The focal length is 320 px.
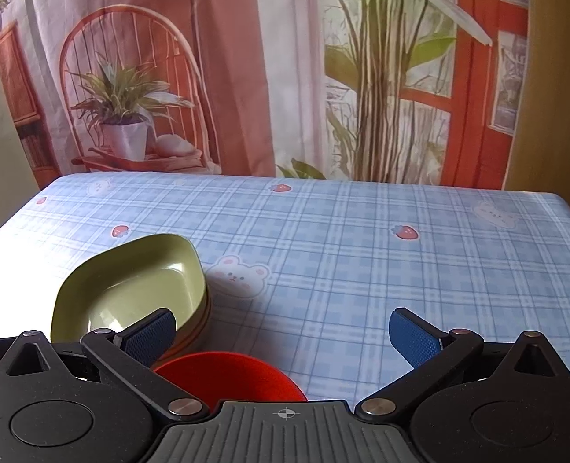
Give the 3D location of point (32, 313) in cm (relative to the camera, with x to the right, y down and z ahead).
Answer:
(-29.8, 9.7, 29.5)

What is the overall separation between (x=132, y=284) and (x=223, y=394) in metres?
0.175

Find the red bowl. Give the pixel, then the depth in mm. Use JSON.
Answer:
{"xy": [232, 374], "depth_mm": 194}

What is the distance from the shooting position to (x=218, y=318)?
0.946 feet

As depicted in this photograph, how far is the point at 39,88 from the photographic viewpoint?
62.7cm

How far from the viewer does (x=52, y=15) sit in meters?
0.479

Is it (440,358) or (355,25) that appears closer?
(440,358)

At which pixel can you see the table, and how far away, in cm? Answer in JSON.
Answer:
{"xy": [386, 242], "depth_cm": 34.9}

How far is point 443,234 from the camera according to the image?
35.0cm

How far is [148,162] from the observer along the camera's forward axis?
65.7cm

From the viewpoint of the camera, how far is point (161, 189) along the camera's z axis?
0.490 metres

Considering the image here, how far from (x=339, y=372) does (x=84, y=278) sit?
0.265 metres

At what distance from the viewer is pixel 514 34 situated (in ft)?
1.016

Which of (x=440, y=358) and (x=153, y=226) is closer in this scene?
(x=440, y=358)

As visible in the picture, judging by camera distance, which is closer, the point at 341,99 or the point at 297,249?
the point at 297,249

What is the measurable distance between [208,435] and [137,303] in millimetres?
291

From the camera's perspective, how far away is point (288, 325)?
0.277 m

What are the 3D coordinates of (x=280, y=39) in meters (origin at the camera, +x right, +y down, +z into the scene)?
(-0.006, -0.291, 0.439)

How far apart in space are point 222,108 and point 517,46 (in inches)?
19.47
